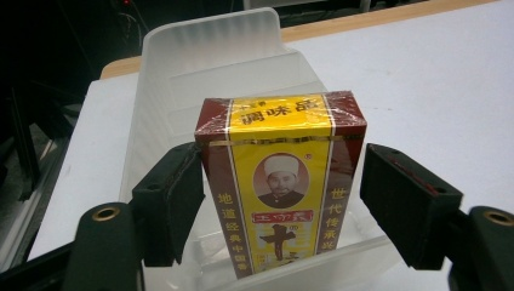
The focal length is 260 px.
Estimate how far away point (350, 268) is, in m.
0.117
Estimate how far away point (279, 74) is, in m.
0.250
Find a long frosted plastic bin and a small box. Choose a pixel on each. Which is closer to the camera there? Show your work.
Long frosted plastic bin: pixel (220, 56), depth ≈ 26.9 cm
Small box: pixel (279, 142), depth ≈ 8.7 cm
Depths: 8.7 < 26.9
Answer: small box
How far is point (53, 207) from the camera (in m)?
0.227
